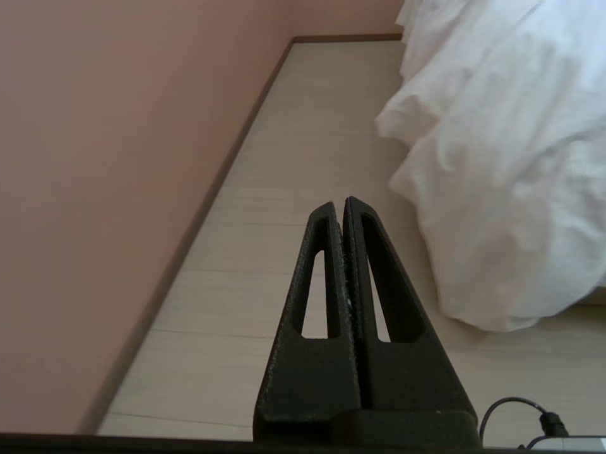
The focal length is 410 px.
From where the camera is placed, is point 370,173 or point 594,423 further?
point 370,173

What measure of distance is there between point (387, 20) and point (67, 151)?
244.1 cm

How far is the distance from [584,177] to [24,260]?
31.35 inches

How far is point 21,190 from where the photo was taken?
0.576 metres

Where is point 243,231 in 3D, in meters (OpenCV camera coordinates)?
(-0.169, 0.014, 1.180)

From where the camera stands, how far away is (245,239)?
3.769 feet

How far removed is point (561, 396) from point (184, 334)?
0.758m

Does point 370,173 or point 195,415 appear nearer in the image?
point 195,415

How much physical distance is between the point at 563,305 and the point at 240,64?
136.8 cm

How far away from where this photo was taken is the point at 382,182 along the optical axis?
131.9 cm

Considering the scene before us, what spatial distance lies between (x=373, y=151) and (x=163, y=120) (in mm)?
778

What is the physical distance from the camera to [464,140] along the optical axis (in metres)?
0.649

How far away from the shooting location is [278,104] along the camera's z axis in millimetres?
1895

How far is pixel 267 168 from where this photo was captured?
1.446 m

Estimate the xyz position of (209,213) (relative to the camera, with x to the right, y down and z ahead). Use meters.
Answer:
(-0.285, -0.042, 1.260)

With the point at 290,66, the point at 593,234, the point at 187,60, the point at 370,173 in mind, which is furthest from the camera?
the point at 290,66

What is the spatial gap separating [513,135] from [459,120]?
0.085 m

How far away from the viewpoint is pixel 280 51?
2.268m

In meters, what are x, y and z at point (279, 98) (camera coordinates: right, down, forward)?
(-0.109, -0.611, 1.949)

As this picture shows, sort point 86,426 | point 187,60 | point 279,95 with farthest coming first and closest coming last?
point 279,95 > point 187,60 > point 86,426

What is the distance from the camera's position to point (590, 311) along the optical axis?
872 millimetres

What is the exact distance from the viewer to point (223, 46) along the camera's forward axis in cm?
138.2

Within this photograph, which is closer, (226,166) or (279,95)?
(226,166)
